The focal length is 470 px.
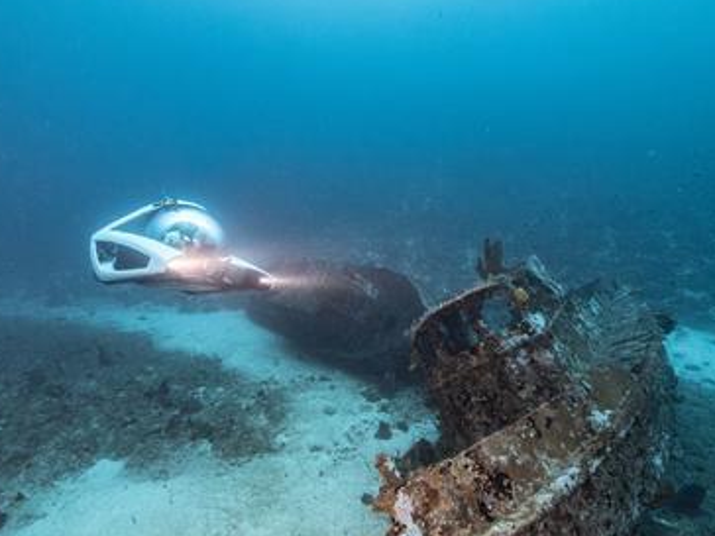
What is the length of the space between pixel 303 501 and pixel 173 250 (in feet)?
14.2

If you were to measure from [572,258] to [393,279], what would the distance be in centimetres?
1253

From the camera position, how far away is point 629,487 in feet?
14.9

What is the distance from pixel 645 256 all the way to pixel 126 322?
69.3 ft

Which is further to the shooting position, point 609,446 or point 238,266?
point 238,266

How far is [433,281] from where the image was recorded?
17938 mm

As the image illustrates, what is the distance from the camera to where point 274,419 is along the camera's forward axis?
9.03 metres

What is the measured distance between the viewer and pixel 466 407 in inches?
219

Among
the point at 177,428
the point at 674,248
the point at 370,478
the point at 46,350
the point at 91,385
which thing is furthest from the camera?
the point at 674,248

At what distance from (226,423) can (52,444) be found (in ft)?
11.2

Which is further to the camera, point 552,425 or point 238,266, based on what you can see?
point 238,266

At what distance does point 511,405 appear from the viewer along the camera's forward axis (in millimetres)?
5186

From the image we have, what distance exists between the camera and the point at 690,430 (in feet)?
30.4

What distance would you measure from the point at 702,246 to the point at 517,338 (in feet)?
68.6

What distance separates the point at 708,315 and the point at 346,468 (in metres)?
15.4

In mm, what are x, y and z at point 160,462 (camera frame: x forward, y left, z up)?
(7846, 3529, -3492)

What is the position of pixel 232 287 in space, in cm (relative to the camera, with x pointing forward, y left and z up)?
(757, 207, -38)

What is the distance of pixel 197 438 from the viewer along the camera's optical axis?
8442mm

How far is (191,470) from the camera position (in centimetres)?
757

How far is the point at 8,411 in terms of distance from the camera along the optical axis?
1004cm

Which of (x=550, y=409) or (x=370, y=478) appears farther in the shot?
(x=370, y=478)

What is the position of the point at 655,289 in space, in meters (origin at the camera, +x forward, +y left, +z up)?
(18.19, -11.08, -0.98)

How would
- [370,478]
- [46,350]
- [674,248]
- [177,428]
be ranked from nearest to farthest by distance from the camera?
[370,478] → [177,428] → [46,350] → [674,248]
